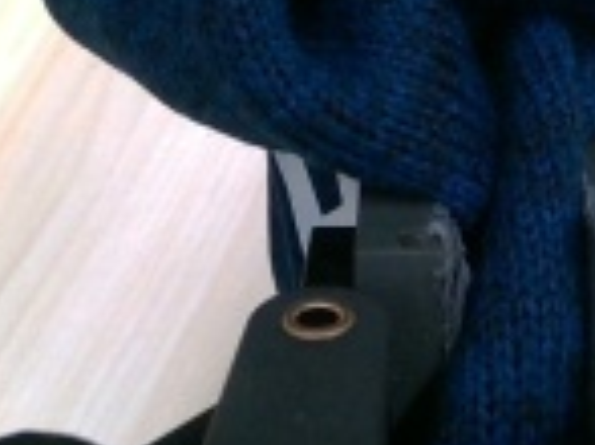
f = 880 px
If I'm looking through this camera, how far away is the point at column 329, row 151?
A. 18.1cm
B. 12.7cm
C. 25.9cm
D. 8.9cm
D
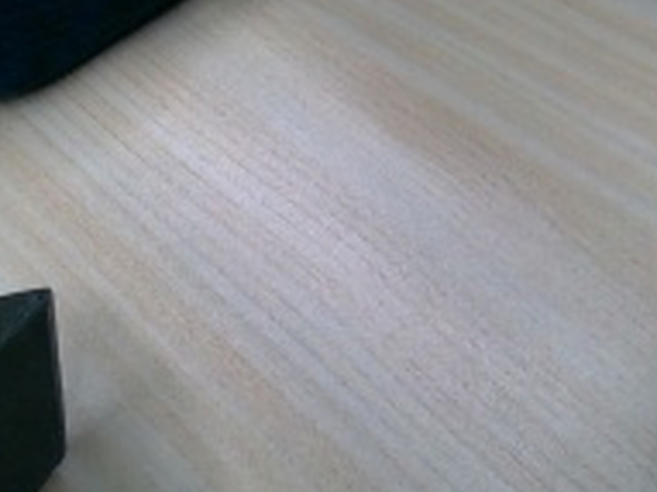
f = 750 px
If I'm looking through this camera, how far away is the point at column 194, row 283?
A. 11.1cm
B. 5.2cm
A
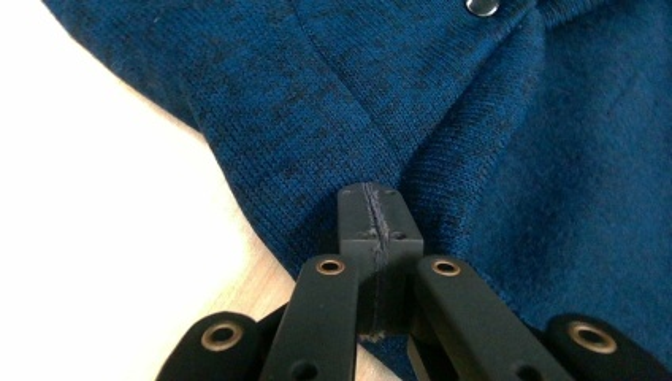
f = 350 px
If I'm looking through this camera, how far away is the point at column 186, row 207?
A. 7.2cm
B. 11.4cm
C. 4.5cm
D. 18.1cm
B
